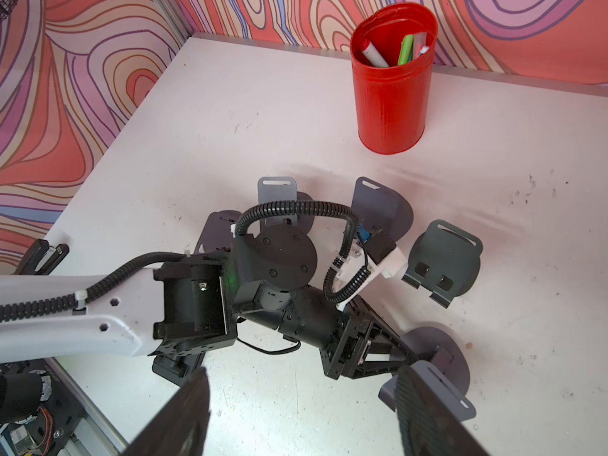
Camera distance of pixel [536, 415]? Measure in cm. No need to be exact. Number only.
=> 30
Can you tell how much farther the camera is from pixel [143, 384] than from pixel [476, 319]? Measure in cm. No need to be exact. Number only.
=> 8
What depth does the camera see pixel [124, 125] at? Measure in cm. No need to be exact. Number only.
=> 73
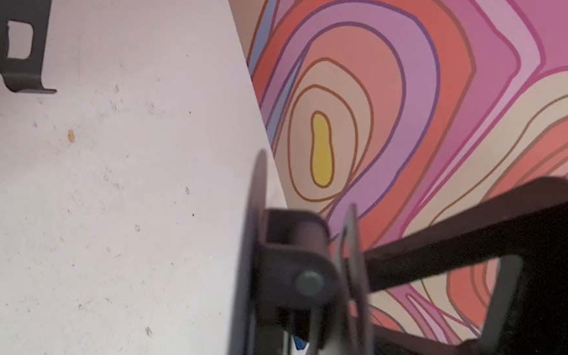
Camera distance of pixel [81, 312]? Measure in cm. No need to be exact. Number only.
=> 24
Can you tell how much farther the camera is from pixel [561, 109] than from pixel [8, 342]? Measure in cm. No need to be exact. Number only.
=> 34
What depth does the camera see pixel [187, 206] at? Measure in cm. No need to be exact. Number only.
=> 37
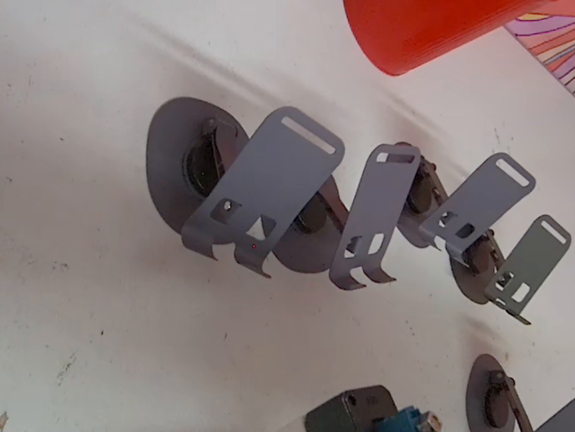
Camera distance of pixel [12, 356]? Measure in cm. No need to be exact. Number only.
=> 23
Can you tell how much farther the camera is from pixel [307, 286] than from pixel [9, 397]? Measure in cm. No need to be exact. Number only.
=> 15
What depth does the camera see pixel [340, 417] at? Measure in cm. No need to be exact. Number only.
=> 23
